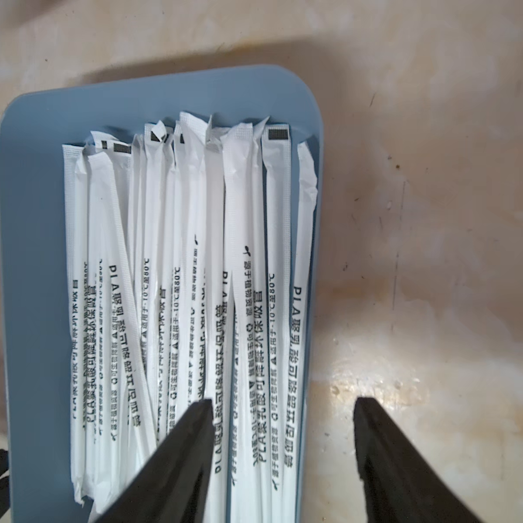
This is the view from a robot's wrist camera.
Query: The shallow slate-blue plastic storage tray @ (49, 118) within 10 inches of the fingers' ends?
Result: Yes.
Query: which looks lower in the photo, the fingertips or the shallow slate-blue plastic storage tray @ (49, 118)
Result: The fingertips.
